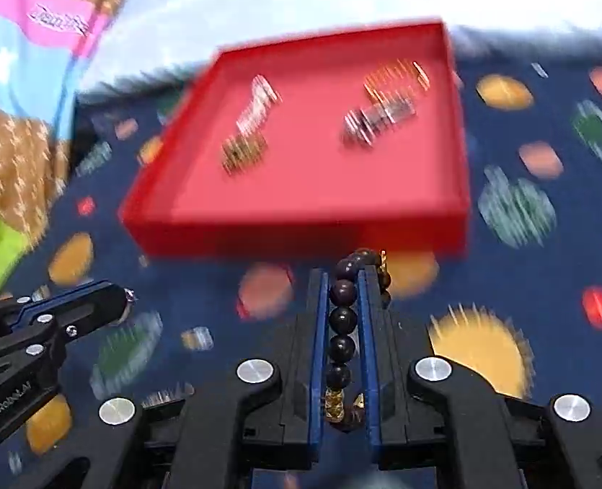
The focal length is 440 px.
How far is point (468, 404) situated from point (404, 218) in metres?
0.186

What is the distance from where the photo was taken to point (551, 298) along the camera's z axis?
0.233m

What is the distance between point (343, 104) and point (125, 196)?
0.739 ft

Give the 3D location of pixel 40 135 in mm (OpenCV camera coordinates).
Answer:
(-331, -122, 481)

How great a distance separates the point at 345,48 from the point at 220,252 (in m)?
0.243

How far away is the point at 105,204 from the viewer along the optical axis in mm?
409

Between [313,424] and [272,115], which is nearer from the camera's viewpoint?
[313,424]

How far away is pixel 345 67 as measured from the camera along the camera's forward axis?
426 millimetres

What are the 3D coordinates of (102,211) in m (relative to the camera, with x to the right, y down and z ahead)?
(-0.192, -0.026, 0.403)

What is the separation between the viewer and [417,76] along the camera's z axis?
39.0 centimetres

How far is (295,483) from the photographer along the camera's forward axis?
21.7 cm

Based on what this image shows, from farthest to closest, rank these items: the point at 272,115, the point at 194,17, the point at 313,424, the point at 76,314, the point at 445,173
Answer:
the point at 194,17
the point at 272,115
the point at 445,173
the point at 76,314
the point at 313,424

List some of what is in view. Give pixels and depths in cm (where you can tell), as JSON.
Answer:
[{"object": "dark beaded bracelet", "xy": [342, 324]}, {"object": "red tray", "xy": [298, 231], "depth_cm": 27.3}]

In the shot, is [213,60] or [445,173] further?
[213,60]

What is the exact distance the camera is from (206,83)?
1.377ft

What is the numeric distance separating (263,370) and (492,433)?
0.041 metres

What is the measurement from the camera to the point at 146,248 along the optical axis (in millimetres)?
334

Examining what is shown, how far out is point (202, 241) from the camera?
0.306m
